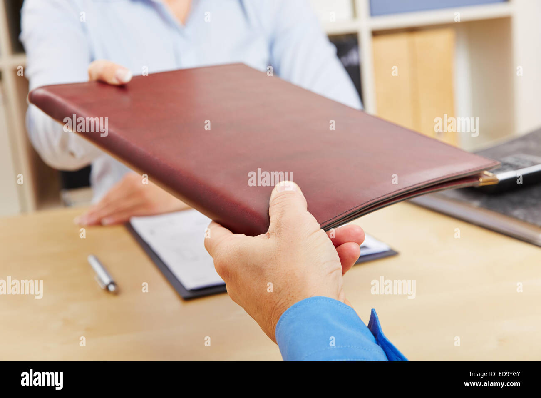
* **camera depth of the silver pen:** 813 mm
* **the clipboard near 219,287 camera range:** 780 mm
